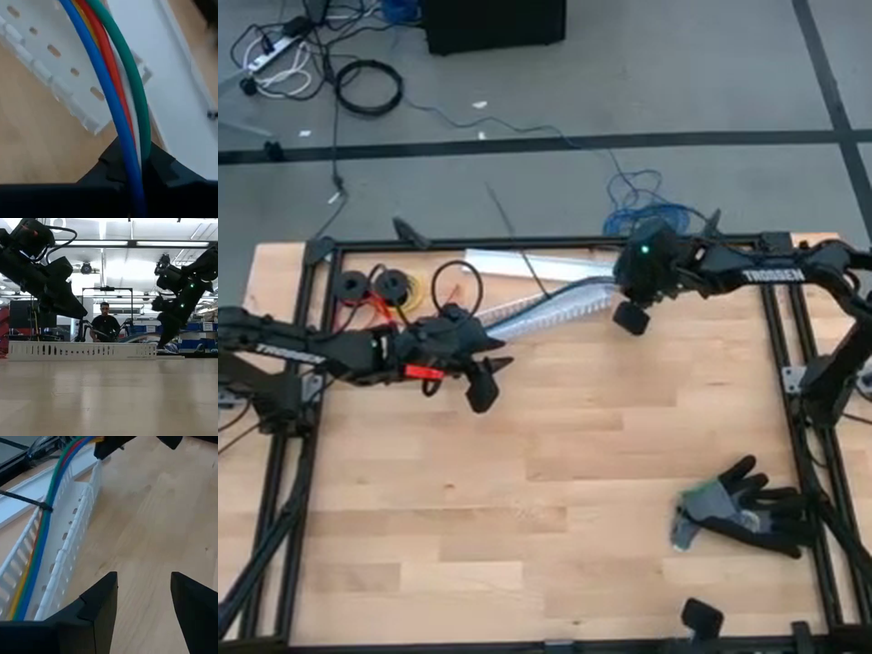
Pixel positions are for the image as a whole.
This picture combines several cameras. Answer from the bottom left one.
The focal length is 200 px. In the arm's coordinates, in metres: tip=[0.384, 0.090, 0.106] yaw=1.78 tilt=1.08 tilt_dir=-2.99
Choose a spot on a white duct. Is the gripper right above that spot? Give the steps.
White duct: at (64, 551)
Going straight down, the gripper lands at: (127, 639)
Gap right in the image: about -0.069 m
Gap up in the image: about 0.071 m
Image right, in the arm's axes = (cos(yaw), sin(yaw)) = (cos(1.78), sin(1.78)) = (-0.208, 0.978)
Image up, in the arm's axes = (-sin(yaw), cos(yaw)) = (-0.978, -0.208)
Move = gap right * image right + gap up * image up = -0.069 * (-0.208, 0.978) + 0.071 * (-0.978, -0.208) = (-0.055, -0.082) m
Target = tip + move = (0.384, 0.090) + (-0.055, -0.082) = (0.329, 0.008) m
Distance to move = sqrt((-0.055)^2 + (-0.082)^2) = 0.099 m
Lined up (within 0.02 m)? 0.099 >= 0.02, so no
